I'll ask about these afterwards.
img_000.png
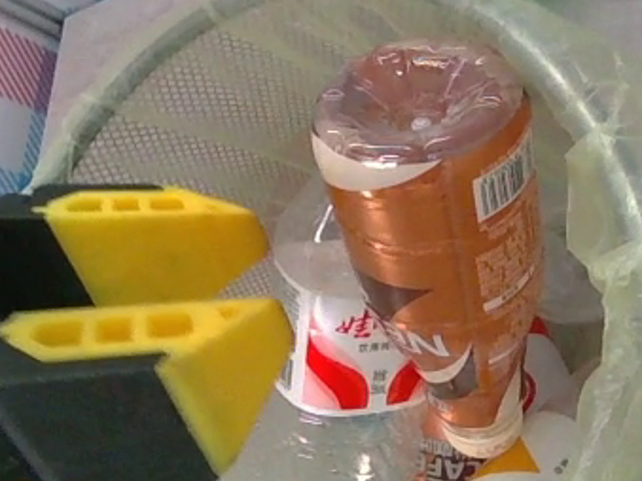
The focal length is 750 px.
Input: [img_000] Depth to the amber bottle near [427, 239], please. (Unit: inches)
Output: 7.4
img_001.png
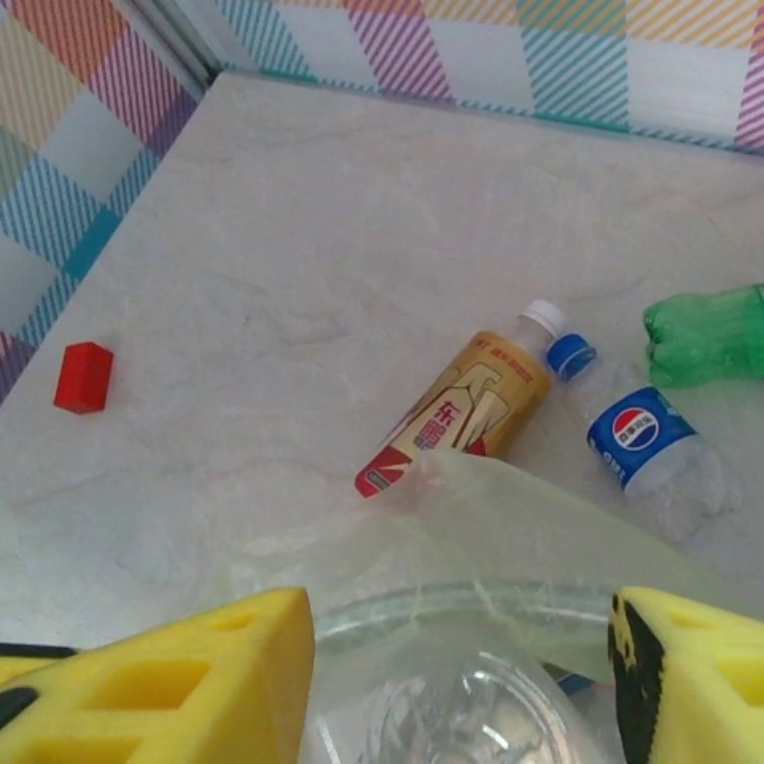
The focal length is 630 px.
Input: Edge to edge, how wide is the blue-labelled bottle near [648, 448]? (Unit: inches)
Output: 2.1
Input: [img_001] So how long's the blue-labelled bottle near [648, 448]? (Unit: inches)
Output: 5.8
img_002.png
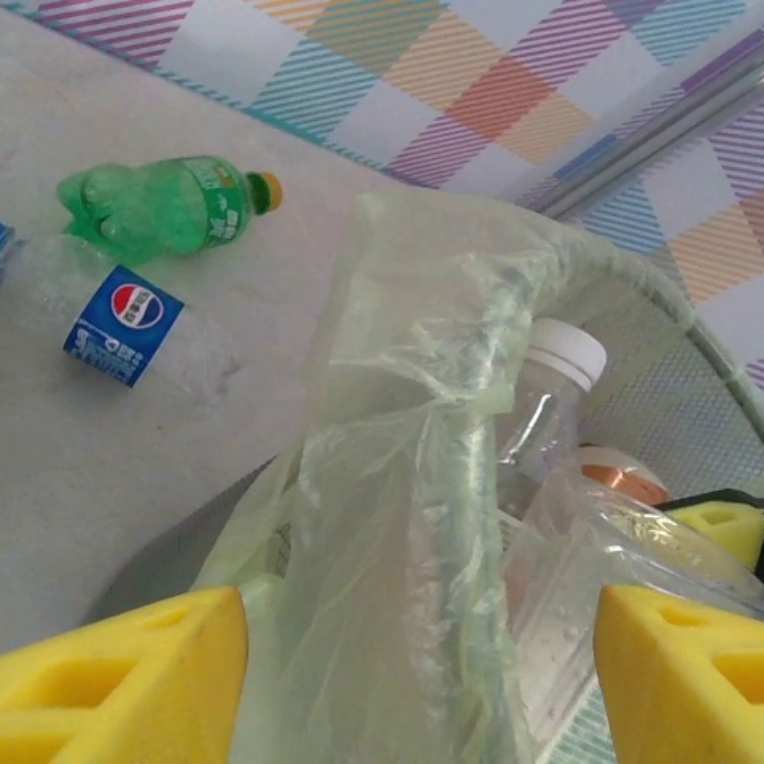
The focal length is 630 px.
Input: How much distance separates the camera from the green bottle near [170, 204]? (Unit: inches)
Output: 15.1
